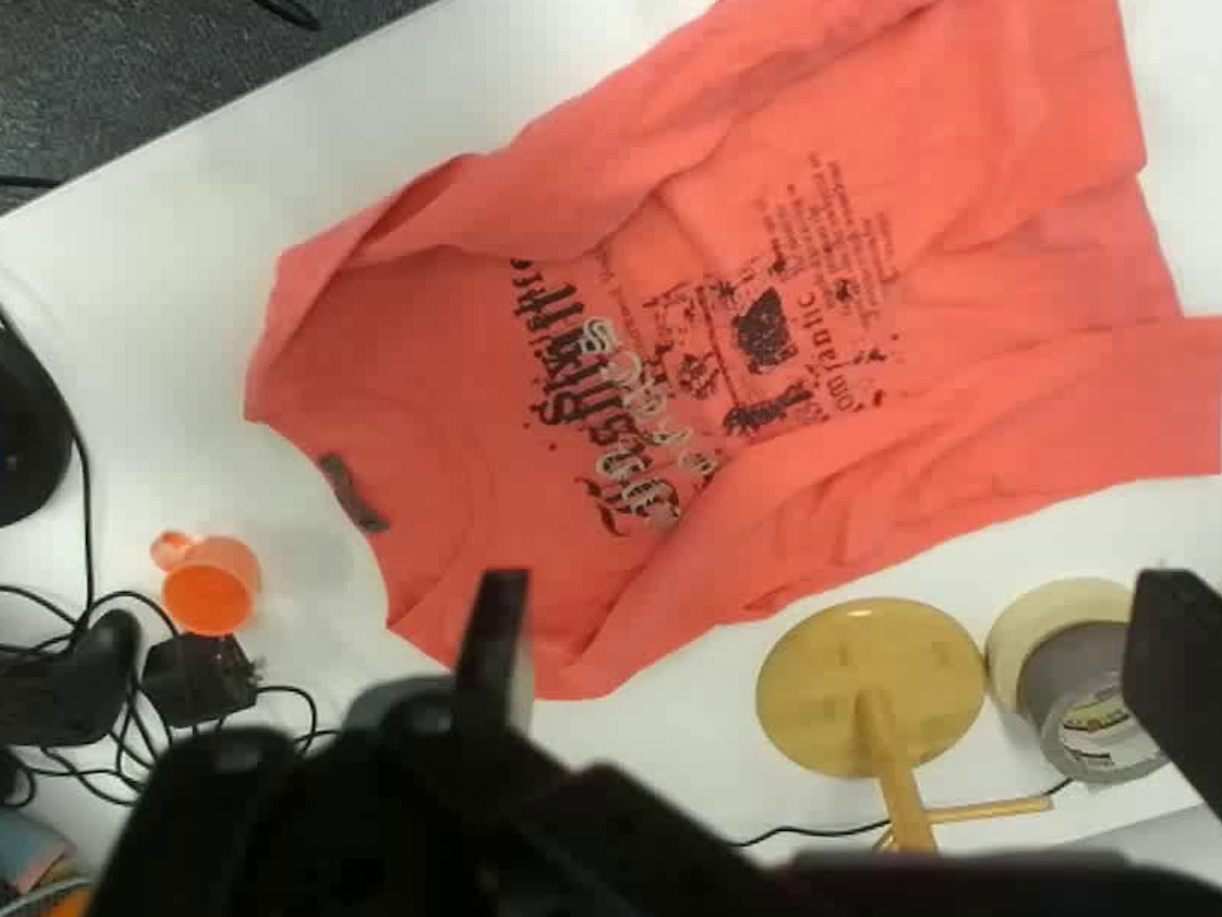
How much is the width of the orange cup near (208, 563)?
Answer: 0.059m.
